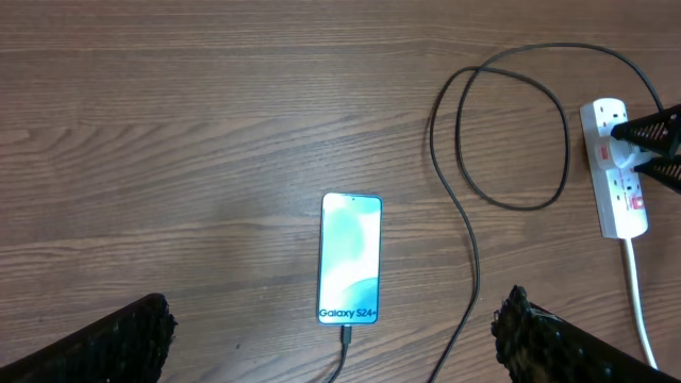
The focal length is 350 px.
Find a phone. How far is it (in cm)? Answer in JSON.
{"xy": [351, 211], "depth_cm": 43.2}
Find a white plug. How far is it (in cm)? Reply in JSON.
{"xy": [615, 155], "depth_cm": 47.4}
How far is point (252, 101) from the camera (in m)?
0.426
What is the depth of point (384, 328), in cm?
43.7
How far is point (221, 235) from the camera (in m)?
0.406
